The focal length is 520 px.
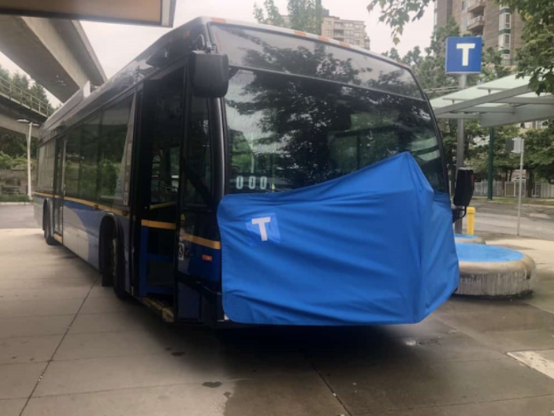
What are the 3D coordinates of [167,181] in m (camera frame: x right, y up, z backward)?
(-1.15, 0.27, -5.45)

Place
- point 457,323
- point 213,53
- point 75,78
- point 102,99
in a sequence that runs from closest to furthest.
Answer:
point 213,53, point 457,323, point 102,99, point 75,78

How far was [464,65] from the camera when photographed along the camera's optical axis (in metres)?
12.5

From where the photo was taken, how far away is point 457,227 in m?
12.7

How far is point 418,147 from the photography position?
5.35 meters

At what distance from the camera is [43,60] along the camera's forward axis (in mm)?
20359

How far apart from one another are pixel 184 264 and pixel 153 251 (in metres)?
1.13

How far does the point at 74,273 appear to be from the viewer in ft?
31.5

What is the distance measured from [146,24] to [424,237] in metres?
7.62

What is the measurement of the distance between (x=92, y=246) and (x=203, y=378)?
423 centimetres

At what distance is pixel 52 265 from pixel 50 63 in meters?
13.2

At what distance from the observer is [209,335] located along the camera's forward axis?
5738mm

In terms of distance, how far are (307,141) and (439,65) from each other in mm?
40276

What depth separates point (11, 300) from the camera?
290 inches

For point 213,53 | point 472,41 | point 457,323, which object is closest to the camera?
point 213,53

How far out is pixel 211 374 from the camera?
464cm

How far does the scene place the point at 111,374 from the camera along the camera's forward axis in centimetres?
463

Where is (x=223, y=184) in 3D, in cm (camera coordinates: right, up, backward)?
(-44, 19, -431)

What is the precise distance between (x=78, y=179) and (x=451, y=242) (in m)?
6.65

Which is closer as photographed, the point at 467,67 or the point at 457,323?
the point at 457,323

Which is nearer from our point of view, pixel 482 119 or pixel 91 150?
pixel 91 150

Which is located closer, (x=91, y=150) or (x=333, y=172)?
(x=333, y=172)

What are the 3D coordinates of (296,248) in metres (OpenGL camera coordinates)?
(0.16, -0.33, -4.30)
